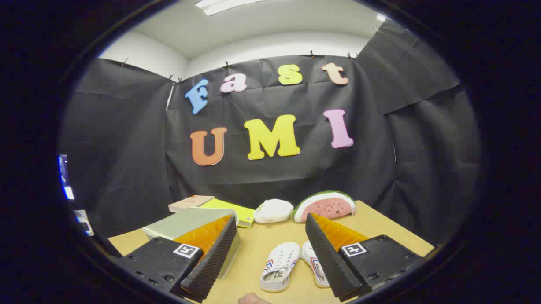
The watermelon cushion at x=324, y=206 and the surface at x=373, y=124 are 767 mm apart.
The straight-line distance between the white pouch at x=272, y=210 and the surface at x=208, y=204 is 319 mm.
The distance between the lens and the watermelon cushion at x=324, y=206 is 532 mm.
The estimated depth of the surface at x=220, y=80 from the camera is 1027 mm.
Measured from the camera, the white pouch at x=272, y=210 is 578 mm away.
The distance separating the surface at x=235, y=116 and the surface at x=220, y=80 is roughly 469 mm.
The surface at x=361, y=84 lies at a distance from the surface at x=257, y=85 of about 844 mm.
The surface at x=208, y=204 has a depth from the camera of 609 mm.
